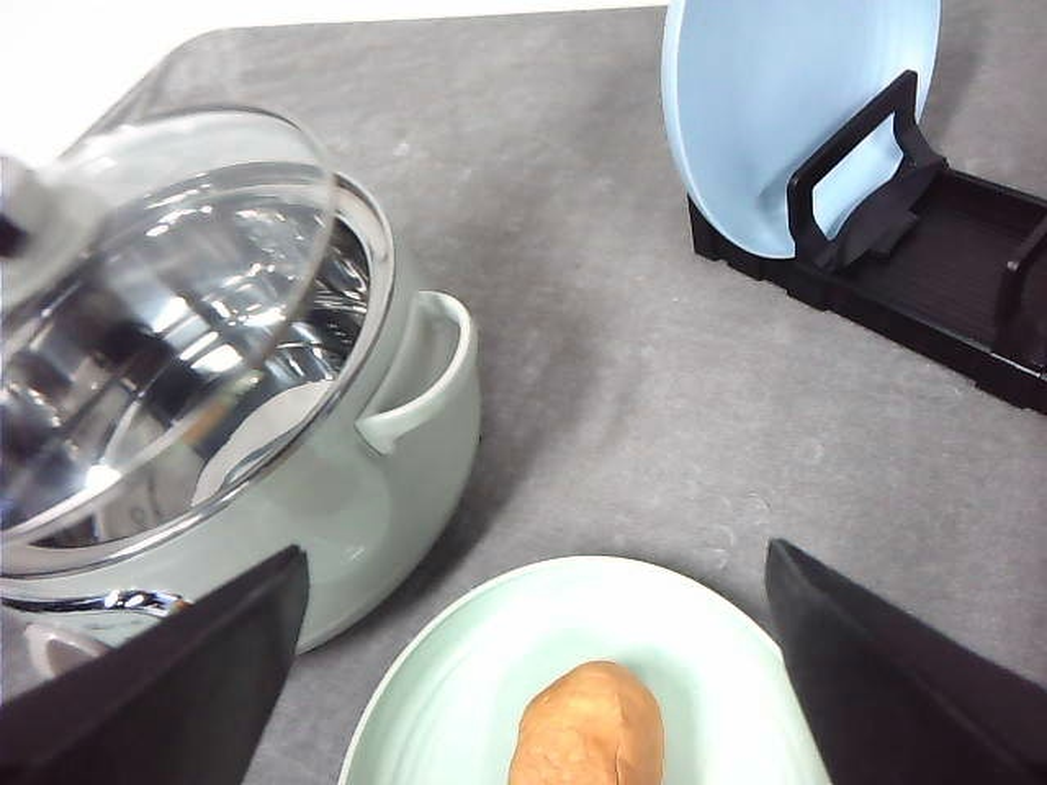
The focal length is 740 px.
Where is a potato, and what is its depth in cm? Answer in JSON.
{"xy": [591, 731], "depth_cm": 26.3}
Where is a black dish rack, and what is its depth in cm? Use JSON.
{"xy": [928, 265], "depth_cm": 41.0}
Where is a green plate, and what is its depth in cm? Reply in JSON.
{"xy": [442, 715], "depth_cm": 33.1}
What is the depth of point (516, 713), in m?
0.33
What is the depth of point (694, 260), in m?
0.47
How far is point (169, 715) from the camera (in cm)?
8.5
